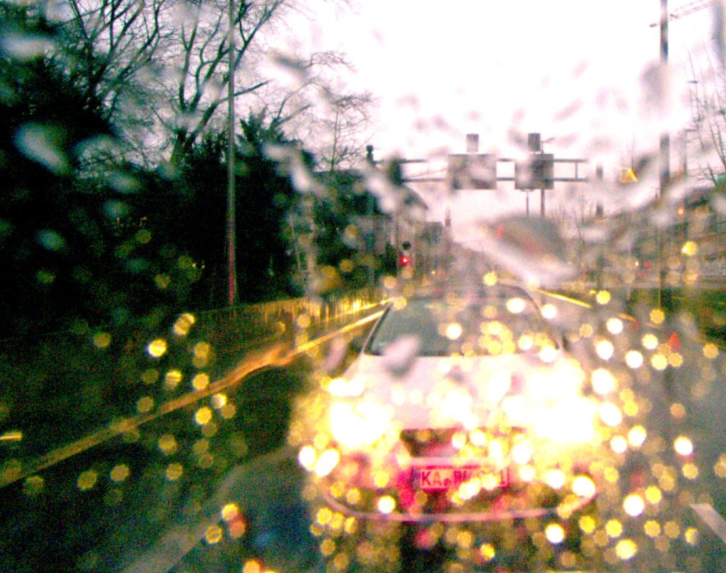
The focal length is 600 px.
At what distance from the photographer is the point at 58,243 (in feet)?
30.1

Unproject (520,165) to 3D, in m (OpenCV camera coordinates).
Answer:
(7.78, -5.89, 27.87)

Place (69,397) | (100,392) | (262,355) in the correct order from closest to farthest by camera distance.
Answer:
(69,397)
(100,392)
(262,355)

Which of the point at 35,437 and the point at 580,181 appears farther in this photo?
the point at 580,181

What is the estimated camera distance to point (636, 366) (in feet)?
29.9

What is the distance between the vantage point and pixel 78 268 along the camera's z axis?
9612 millimetres

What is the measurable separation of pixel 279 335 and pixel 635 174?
52.6ft

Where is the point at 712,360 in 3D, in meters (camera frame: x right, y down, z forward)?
(6.01, 1.27, 9.26)

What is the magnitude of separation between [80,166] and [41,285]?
305cm

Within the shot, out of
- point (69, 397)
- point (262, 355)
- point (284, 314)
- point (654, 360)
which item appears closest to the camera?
point (69, 397)

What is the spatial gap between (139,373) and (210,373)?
1599mm

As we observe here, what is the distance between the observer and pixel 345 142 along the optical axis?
32.0 m

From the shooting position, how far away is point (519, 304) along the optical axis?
5.25 metres

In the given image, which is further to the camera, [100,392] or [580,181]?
[580,181]

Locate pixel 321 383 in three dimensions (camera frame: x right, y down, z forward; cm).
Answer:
(-53, 148, 945)

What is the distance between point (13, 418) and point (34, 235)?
313cm

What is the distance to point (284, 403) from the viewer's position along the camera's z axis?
8.16 meters

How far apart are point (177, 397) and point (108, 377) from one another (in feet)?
2.78

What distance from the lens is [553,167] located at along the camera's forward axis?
27.6 m

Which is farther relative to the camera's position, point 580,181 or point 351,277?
point 351,277

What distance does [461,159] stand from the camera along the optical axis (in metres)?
28.2

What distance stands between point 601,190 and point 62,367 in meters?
24.9

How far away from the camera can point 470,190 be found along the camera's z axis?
1119 inches
